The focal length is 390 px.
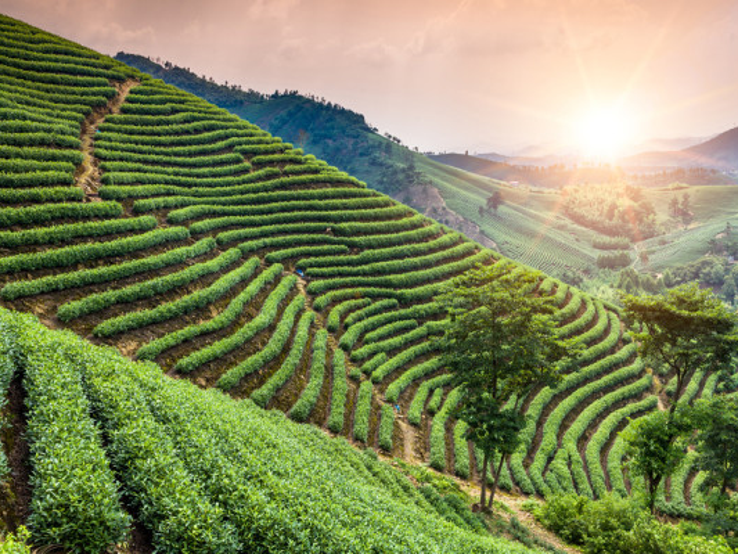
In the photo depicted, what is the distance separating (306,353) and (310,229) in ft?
49.1

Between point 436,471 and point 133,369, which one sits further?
point 436,471

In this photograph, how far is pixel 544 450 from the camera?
2683cm

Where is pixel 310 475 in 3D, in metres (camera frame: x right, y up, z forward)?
(-1.61, -5.54, 10.91)

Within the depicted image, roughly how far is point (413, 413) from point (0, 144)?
32.1m

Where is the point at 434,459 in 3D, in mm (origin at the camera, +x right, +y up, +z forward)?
(3949, -10961, 23230)

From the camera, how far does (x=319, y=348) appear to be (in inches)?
1049

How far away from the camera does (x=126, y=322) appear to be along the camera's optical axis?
20145 mm

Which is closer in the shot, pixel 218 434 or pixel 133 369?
pixel 218 434

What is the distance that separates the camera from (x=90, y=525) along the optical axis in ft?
21.1

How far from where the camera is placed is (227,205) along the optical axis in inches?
1399

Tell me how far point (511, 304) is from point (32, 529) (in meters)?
16.2

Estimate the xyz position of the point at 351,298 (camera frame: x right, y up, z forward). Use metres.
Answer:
(-1.48, -1.82, 33.12)

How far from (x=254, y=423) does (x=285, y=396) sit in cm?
968

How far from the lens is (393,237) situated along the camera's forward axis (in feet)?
133

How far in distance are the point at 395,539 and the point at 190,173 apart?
36988mm

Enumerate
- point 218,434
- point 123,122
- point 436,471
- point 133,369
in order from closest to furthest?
point 218,434 → point 133,369 → point 436,471 → point 123,122

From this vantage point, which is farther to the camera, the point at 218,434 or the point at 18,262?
the point at 18,262

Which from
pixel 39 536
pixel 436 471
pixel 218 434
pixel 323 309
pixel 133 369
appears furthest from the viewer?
pixel 323 309

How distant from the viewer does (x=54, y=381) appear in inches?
366

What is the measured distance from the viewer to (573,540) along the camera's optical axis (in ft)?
59.9

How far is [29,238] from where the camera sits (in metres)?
21.1

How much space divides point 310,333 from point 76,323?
526 inches
